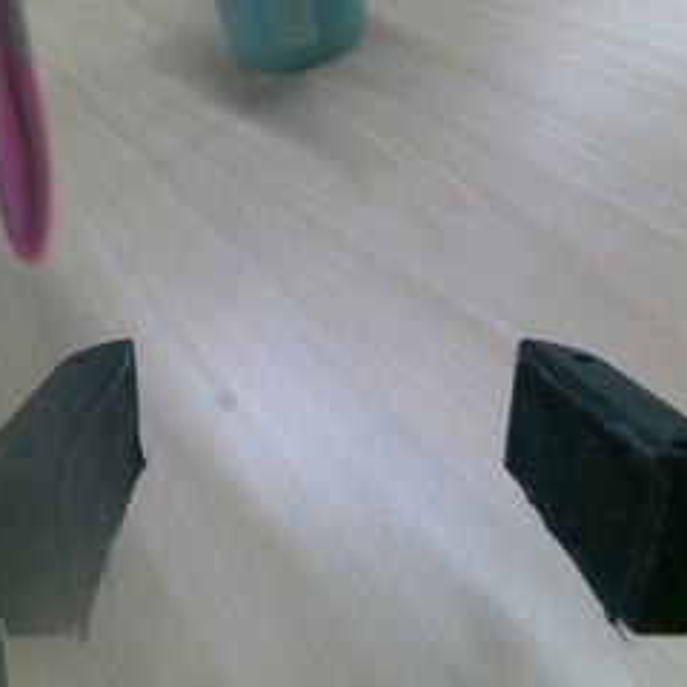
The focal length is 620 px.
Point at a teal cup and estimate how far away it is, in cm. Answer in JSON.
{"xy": [287, 35], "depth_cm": 26.6}
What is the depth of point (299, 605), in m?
0.153
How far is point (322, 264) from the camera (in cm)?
21.9
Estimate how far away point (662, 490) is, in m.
0.068
